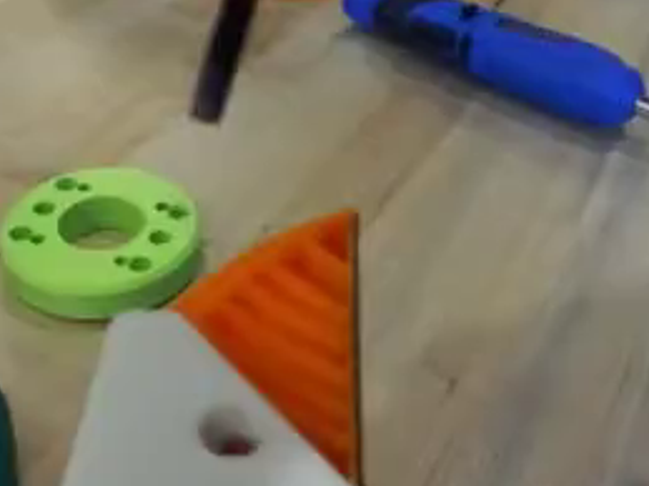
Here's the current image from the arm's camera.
Does pixel column 457, row 434 or pixel column 640, row 98 sit farther from the camera? pixel column 640, row 98
Could you tell me how far apart pixel column 1, row 379 and pixel column 136, row 231 really are? (in millimetres) Roughly is fine. 96
What's the distance to pixel column 1, row 379 from the camera position? (in millimetres) Roughly is fine. 368
